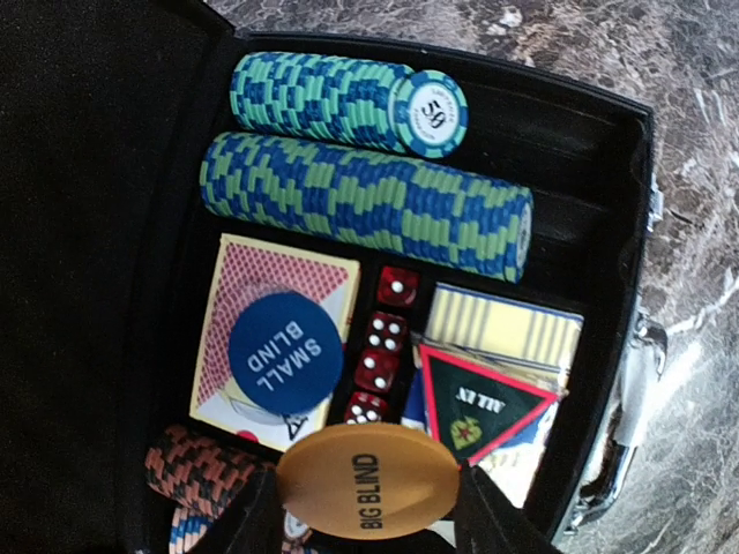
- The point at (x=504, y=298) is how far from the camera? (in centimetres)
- Approximately 15.4cm.
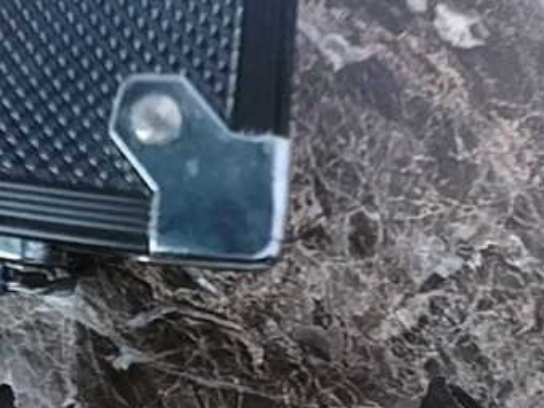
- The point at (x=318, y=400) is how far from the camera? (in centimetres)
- Approximately 12.6cm.
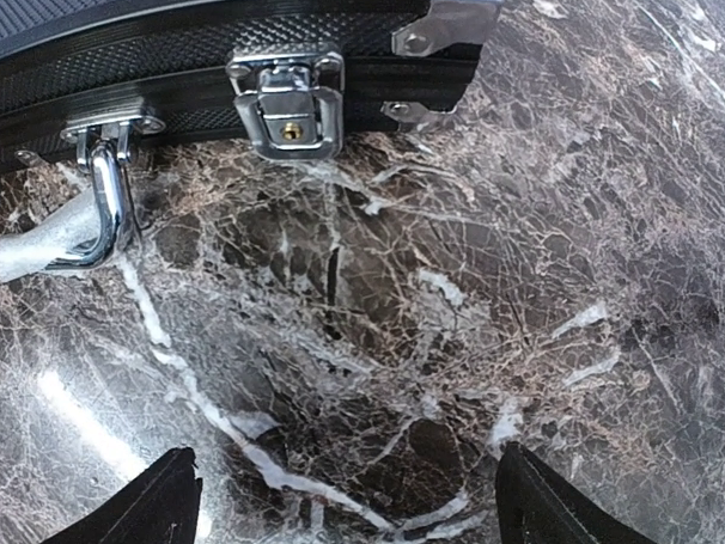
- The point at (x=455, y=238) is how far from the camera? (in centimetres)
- Approximately 12.1cm.
